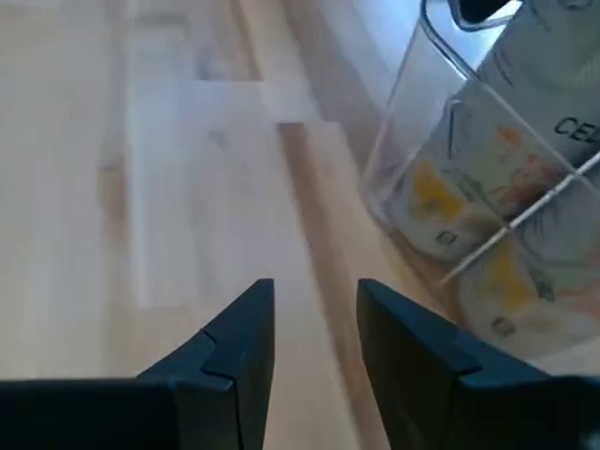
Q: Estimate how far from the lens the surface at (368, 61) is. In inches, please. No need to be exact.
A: 12 inches.
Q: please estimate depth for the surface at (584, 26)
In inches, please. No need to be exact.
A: 5 inches.
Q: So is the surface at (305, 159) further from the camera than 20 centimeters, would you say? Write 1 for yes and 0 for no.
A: 1
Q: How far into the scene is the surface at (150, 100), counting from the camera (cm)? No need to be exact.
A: 25 centimeters.
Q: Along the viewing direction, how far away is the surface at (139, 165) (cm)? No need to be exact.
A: 22 centimeters.
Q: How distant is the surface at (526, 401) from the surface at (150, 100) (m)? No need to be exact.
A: 0.26 meters.
